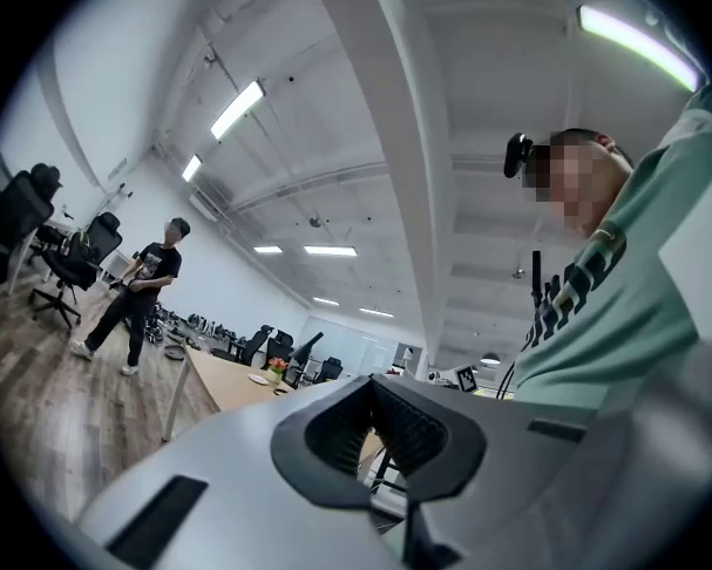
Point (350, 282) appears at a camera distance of 630 cm.
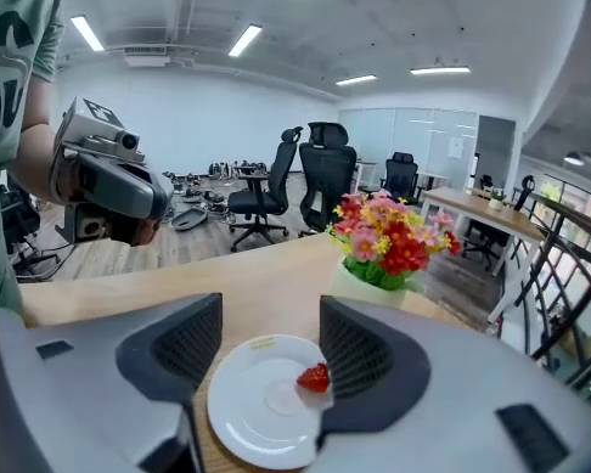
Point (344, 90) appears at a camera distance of 483 cm.
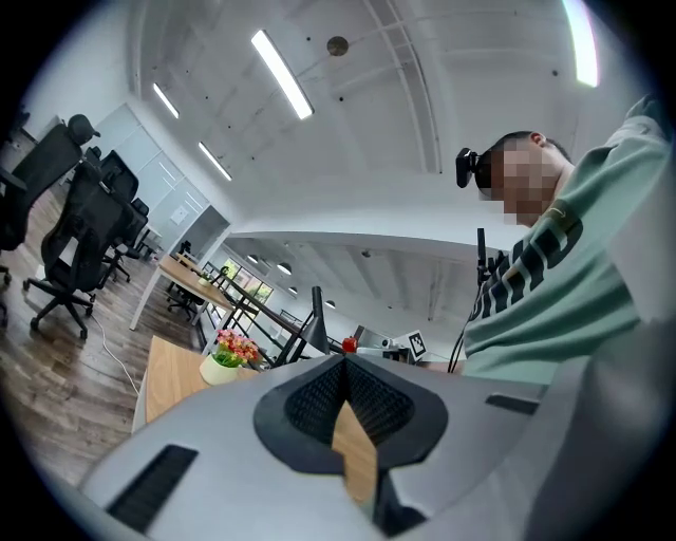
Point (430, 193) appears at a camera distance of 161 cm.
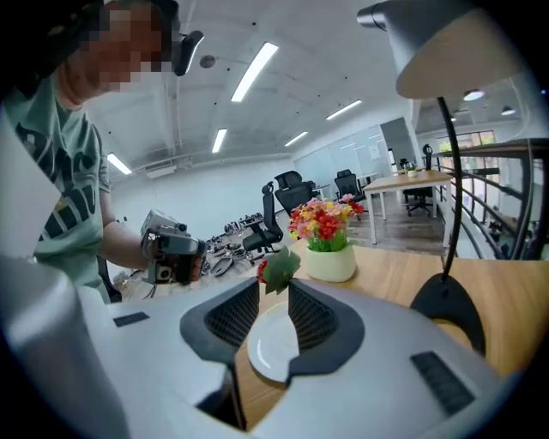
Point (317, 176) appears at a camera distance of 553 cm.
